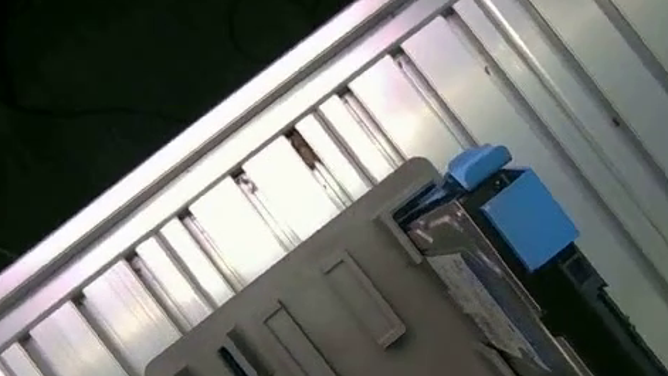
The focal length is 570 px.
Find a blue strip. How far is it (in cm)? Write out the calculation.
Position in the image: (525, 213)
Endpoints: (504, 187), (556, 253)
Size in pixels = sqrt((556 - 504)^2 + (253 - 187)^2) = 84 px
Actual size: about 2.6 cm
Distance from the camera = focal length * actual size / size in pixels = 570 * 2.6 / 84 = 17.6 cm
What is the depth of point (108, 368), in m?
0.330
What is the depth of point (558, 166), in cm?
33.6
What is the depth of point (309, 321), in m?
0.322
